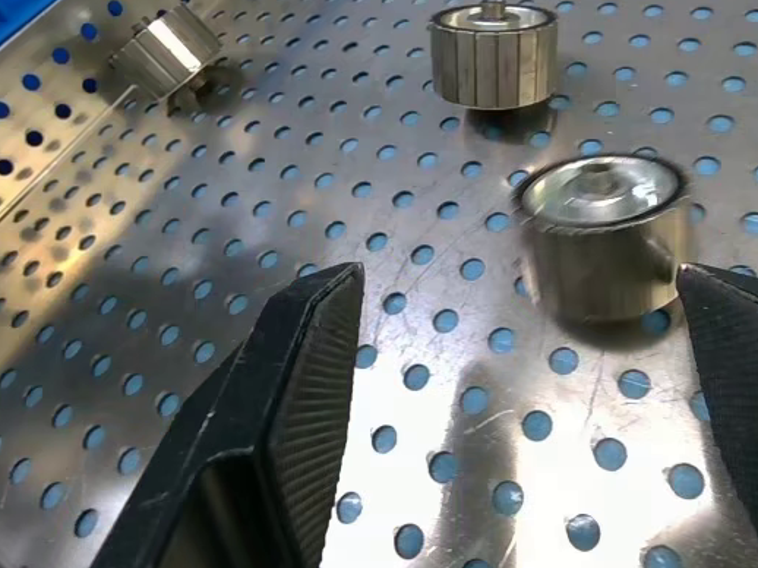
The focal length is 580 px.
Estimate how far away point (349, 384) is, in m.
0.088
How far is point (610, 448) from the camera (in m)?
0.114
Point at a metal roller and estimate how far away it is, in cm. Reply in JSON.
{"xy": [605, 239], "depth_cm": 11.5}
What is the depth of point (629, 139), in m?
0.158
